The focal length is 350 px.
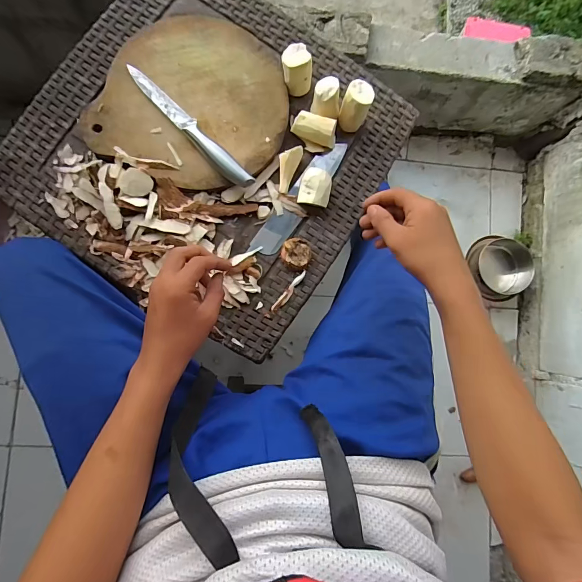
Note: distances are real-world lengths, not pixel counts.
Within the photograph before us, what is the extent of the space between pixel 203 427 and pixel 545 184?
107.1cm

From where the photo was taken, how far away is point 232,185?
1.542 ft

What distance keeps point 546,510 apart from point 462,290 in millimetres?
181

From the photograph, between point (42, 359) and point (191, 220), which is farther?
point (191, 220)

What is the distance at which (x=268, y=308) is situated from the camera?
475 millimetres

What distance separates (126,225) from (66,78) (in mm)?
215

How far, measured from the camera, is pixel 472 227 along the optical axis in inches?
38.75

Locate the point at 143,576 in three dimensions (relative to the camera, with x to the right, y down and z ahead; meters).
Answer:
(-0.119, 0.230, 0.285)

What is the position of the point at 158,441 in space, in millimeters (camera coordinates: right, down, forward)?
(-128, 146, 343)

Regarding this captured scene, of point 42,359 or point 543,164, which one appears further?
point 543,164

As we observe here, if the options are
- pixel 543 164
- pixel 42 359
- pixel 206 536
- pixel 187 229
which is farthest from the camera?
pixel 543 164

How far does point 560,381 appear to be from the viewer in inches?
33.93

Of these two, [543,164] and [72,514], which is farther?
[543,164]

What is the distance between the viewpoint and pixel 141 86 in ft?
1.496

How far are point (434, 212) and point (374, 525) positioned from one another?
289mm

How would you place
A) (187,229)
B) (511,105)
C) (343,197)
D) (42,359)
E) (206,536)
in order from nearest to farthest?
(206,536) < (42,359) < (187,229) < (343,197) < (511,105)

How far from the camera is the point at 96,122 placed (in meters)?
0.454

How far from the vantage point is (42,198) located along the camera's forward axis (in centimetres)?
45.3

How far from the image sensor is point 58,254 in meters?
0.422

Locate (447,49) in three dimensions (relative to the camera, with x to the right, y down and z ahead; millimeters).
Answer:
(336, -518, 759)

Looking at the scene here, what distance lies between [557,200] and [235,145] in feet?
2.910

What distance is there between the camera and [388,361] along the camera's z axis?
16.37 inches

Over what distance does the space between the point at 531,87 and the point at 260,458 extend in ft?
3.107
